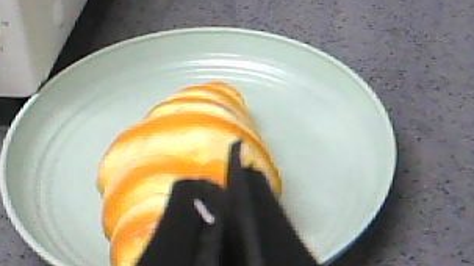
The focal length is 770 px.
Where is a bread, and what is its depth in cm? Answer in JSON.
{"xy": [185, 136], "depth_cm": 33.1}
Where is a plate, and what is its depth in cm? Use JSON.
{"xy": [324, 124], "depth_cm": 41.7}
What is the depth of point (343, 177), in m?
0.38
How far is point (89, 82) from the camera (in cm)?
44.2
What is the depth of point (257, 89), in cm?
44.6
